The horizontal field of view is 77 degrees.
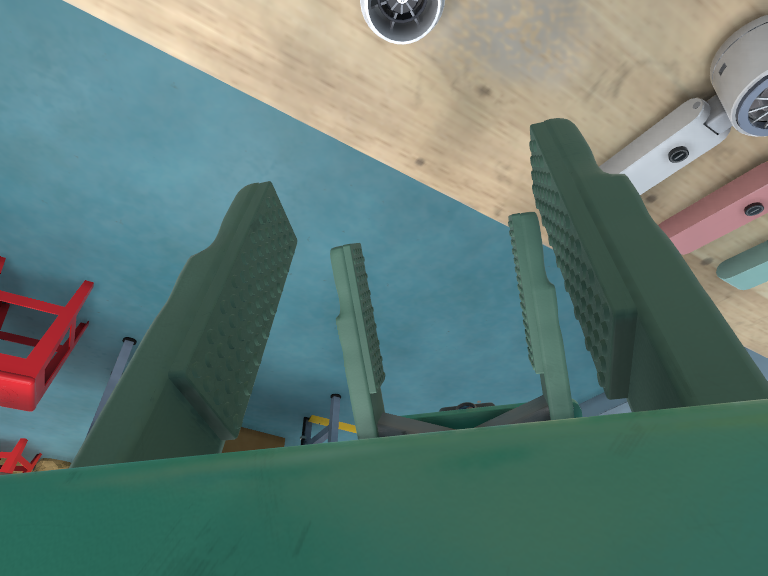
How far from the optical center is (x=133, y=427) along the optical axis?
0.08 meters

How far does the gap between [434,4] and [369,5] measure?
36 millimetres

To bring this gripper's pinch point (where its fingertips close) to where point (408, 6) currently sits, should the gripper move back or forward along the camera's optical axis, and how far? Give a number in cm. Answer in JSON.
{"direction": "forward", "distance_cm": 12.6}

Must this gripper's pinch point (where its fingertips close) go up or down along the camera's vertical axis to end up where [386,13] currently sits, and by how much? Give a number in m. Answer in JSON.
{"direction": "up", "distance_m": 0.122}

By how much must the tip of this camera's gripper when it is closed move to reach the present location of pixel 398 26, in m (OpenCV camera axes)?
(0.003, -0.120, 0.141)

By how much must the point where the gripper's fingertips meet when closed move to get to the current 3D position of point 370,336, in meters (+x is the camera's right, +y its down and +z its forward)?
(-0.012, 0.055, 0.087)

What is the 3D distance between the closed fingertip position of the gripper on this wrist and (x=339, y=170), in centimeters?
140.4

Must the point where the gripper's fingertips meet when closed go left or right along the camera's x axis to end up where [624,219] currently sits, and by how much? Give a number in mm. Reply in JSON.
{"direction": "right", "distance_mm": 37}

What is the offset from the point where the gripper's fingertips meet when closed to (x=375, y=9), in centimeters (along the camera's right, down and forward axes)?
(-1.0, -12.8, 13.8)

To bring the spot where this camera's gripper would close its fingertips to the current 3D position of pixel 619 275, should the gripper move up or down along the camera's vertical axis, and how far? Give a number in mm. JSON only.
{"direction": "down", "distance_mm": 30}

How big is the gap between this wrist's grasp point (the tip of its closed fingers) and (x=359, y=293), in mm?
89

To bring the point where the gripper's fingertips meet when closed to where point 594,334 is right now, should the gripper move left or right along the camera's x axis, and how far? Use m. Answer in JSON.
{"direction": "right", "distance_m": 0.031}

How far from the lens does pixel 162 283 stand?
1.92 m

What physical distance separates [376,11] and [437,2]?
0.04 metres

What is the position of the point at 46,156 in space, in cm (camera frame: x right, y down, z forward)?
(-101.3, -39.5, 146.2)

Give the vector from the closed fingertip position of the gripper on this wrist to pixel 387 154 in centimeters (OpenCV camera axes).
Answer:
(-0.3, -7.5, 24.8)

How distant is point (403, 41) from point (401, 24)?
2.2 cm

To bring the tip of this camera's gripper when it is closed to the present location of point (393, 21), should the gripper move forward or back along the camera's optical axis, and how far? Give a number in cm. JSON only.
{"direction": "forward", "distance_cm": 13.4}

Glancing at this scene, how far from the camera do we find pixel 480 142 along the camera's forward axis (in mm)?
382

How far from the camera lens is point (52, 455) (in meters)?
3.36
